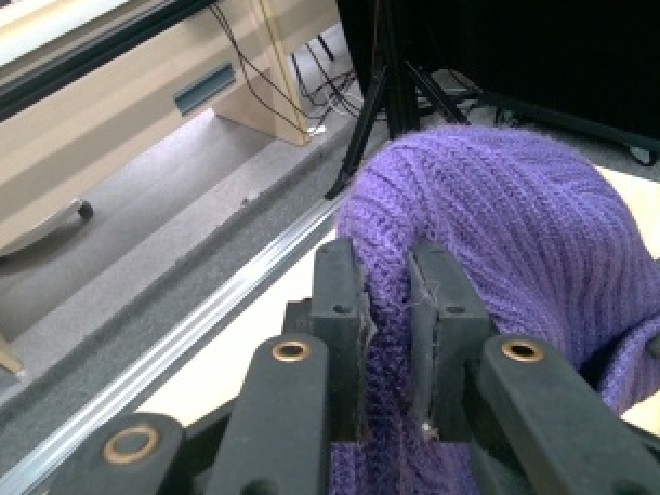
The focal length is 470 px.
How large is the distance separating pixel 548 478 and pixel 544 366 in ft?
0.061

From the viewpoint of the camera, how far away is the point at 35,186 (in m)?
1.149

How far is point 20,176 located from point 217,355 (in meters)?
0.959

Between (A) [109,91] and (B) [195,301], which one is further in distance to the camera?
(B) [195,301]

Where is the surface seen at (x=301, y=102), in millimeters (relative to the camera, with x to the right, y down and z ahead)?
(-104, -536, 1740)

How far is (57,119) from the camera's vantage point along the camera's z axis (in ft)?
3.693

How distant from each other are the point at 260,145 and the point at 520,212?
170.7cm

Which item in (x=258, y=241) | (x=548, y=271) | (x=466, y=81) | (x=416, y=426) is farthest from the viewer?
(x=466, y=81)

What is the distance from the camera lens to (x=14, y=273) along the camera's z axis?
1576mm

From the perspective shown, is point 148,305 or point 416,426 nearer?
point 416,426

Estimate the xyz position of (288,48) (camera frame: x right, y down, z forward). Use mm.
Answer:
(-136, -659, 1558)

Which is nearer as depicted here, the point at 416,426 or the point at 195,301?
the point at 416,426

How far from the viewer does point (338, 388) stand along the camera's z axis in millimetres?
80

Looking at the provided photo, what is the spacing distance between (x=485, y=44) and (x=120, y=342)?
1391mm

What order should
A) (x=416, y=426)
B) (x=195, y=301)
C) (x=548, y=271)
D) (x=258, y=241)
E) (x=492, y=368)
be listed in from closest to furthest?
1. (x=492, y=368)
2. (x=416, y=426)
3. (x=548, y=271)
4. (x=195, y=301)
5. (x=258, y=241)

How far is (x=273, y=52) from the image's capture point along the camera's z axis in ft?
4.983

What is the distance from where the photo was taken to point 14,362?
1261 millimetres

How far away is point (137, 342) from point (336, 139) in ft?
3.098

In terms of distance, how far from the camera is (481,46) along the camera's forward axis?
146.3cm

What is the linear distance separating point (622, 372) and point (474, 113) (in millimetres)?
1599

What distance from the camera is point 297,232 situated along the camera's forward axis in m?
1.409

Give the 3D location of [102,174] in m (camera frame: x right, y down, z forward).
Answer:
(-0.608, -0.197, 1.256)

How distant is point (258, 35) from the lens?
1.455 m
